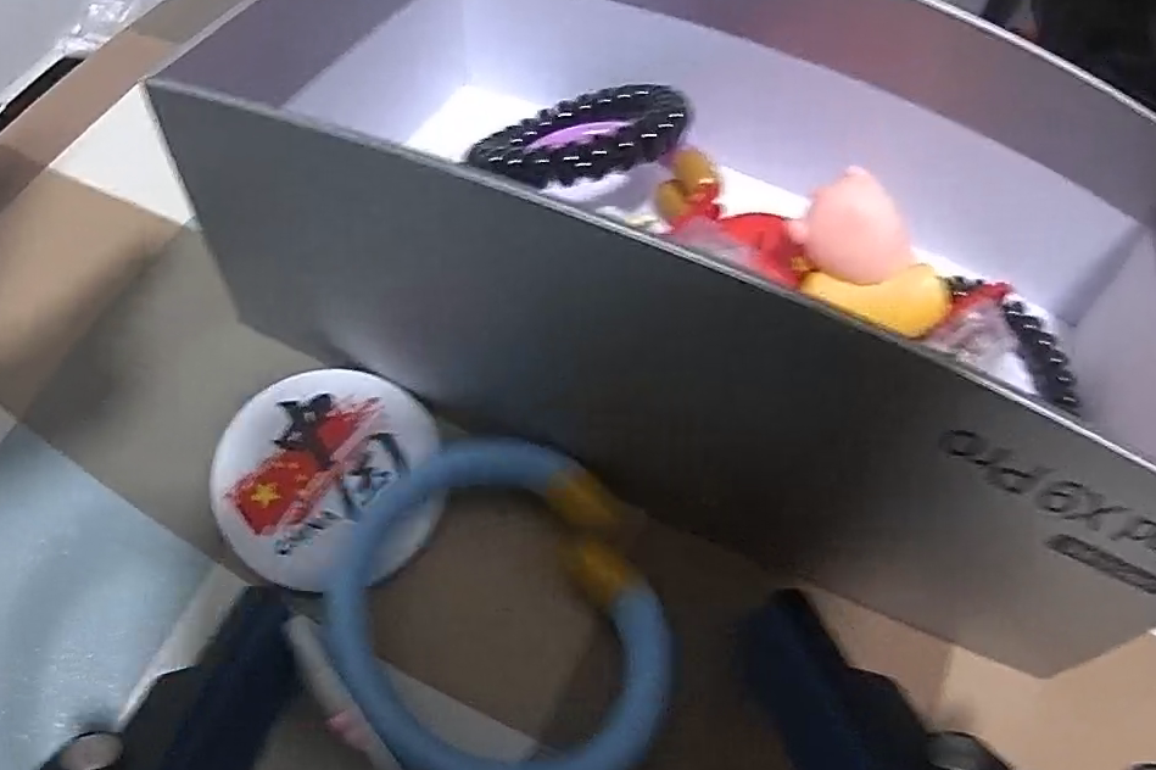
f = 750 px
Comparing the white round badge and the grey box, the more distant object is the white round badge.
In the real scene, the grey box seen at (x=630, y=333) and the pink pig toy seen at (x=860, y=234) are separated by 61 mm, point to point.
Edge to edge, the white round badge spans 41 mm.
